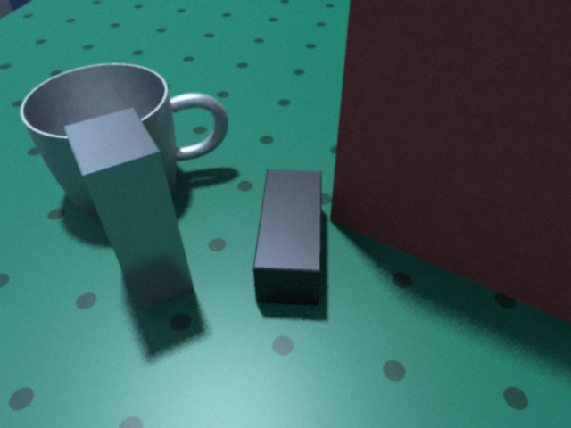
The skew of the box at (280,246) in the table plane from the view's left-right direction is 86°.
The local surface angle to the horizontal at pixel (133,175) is 90°.
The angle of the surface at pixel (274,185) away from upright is 90°.
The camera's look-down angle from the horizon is 45°.
